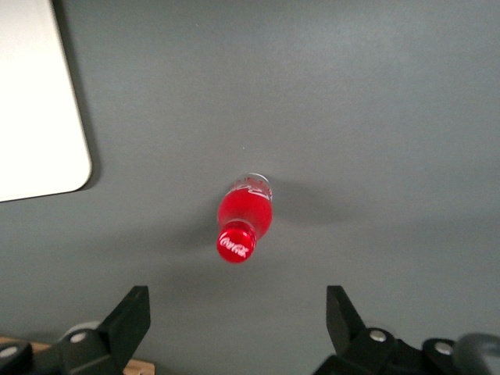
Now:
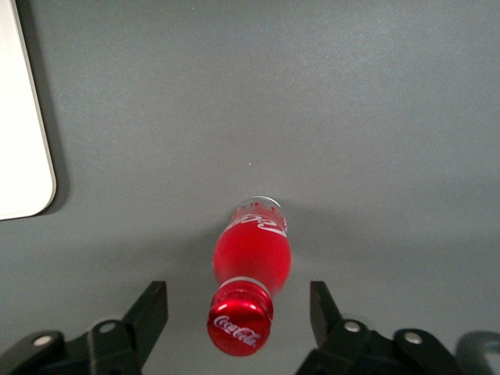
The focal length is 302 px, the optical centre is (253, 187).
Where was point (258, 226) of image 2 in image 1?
[249, 191]
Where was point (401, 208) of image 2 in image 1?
[361, 182]
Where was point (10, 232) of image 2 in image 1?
[55, 204]
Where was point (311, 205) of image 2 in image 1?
[291, 180]
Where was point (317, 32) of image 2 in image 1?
[295, 43]
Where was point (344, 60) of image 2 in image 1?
[317, 65]
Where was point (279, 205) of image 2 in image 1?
[267, 180]
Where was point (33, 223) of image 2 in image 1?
[73, 196]
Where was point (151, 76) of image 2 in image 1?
[164, 79]
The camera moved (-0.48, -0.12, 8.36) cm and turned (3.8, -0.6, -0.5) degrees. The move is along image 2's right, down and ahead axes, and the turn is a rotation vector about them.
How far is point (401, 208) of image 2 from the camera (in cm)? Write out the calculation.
In image 1: (361, 182)
Lens distortion: small
Without the rotation = (361, 182) rotated by (-3.8, 0.6, 0.5) degrees = (365, 203)
Disparity in x = 365 - 401 = -36 px
Pixels from centre = 365 - 253 = 112 px
Depth = (focal length × move right - pixels from centre × move ahead) / disparity = (302 × (-0.48) - 112 × 8.36) / (-36) = (-144.96 - 936.32) / (-36) = -1081.28 / (-36) = 30.0 cm
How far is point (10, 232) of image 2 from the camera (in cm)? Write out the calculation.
In image 1: (55, 204)
Lens distortion: small
Without the rotation = (55, 204) rotated by (-3.8, 0.6, 0.5) degrees = (58, 222)
Disparity in x = 58 - 10 = 48 px
Pixels from centre = 58 - 253 = -195 px
Depth = (focal length × move right - pixels from centre × move ahead) / disparity = (302 × (-0.48) - (-195) × 8.36) / 48 = (-144.96 - (-1630.2)) / 48 = 1485.24 / 48 = 30.9 cm
